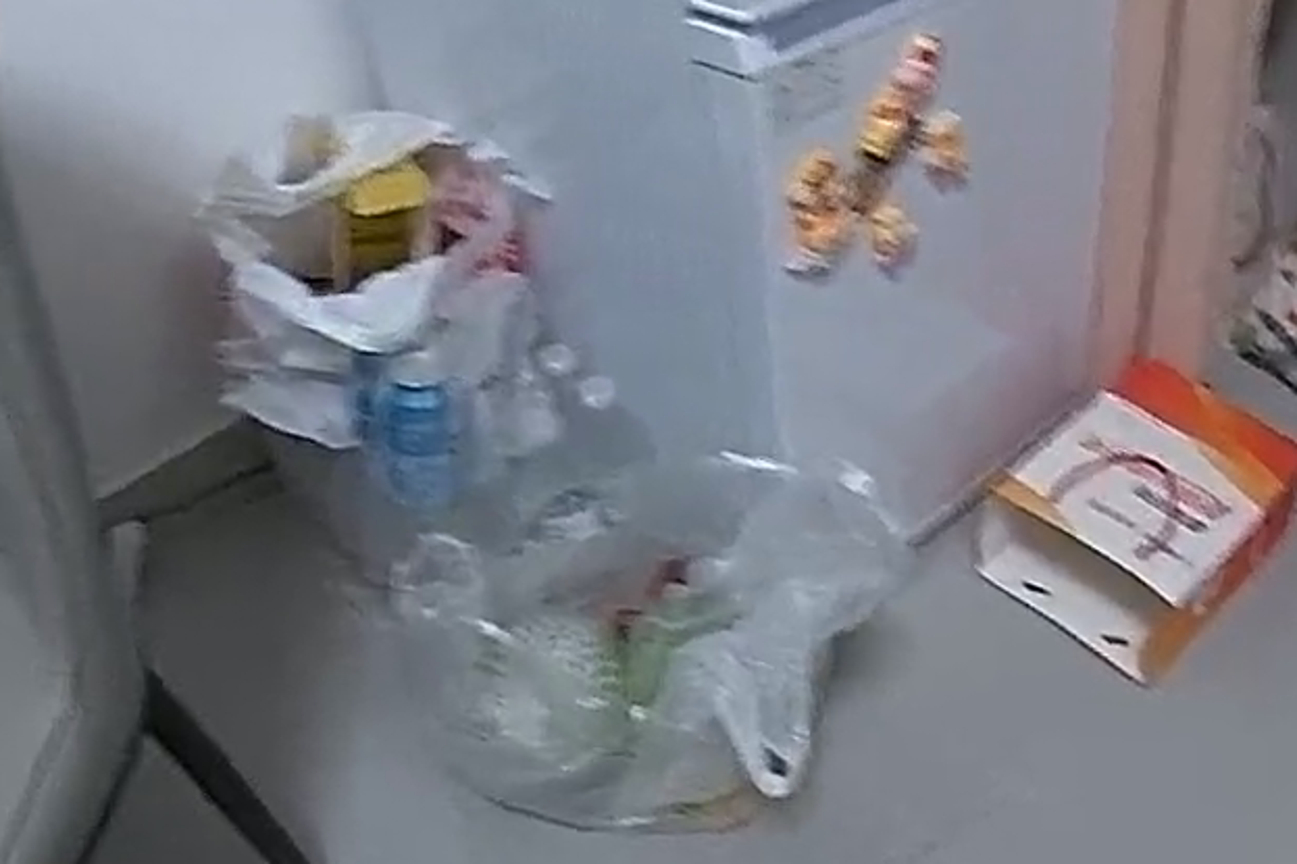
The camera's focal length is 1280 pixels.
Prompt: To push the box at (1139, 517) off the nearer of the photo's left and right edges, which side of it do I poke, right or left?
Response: left

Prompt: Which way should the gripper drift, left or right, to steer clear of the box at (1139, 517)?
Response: left

